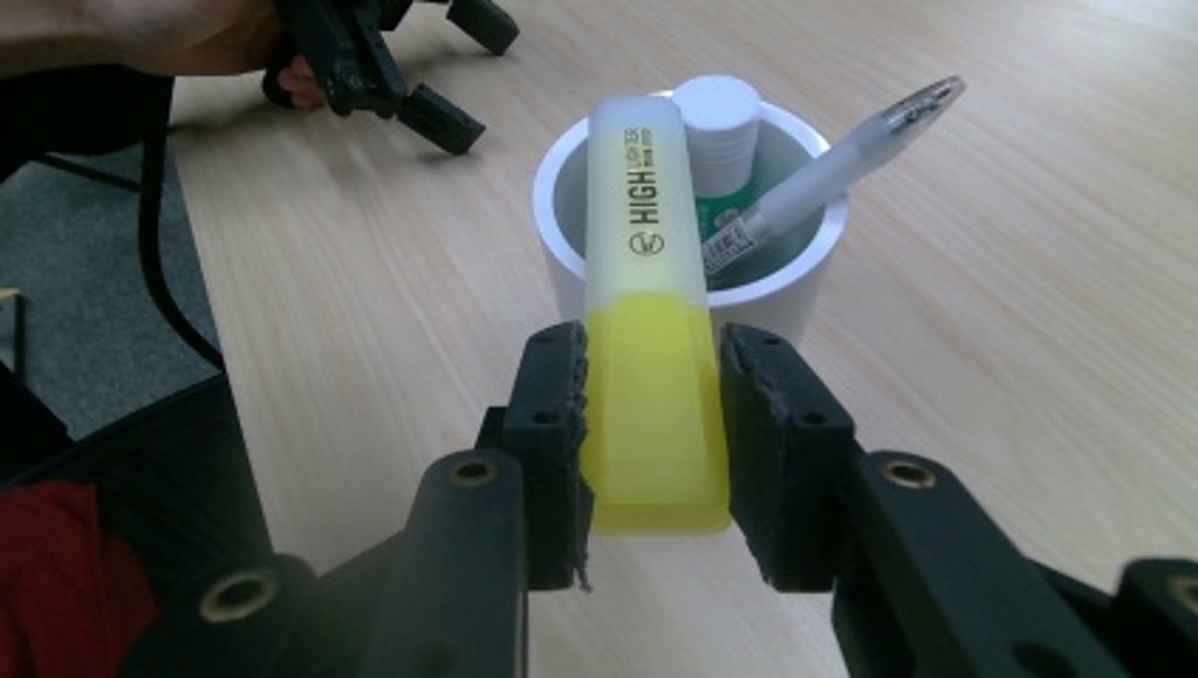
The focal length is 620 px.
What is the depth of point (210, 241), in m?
0.31
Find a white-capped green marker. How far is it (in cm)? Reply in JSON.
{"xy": [721, 128], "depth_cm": 16.5}
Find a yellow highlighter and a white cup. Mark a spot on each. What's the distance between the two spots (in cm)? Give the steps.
Yellow highlighter: pixel (651, 303), depth: about 11.4 cm
White cup: pixel (784, 289), depth: about 14.9 cm
Difference in the image plane: about 3.6 cm
Depth difference = 14.9 - 11.4 = 3.5 cm
Straight-line distance = sqrt(difference in the image plane^2 + depth difference^2) = sqrt(3.6^2 + 3.5^2) = 5.0 cm
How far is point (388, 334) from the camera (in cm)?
27.0
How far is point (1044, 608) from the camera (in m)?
0.05
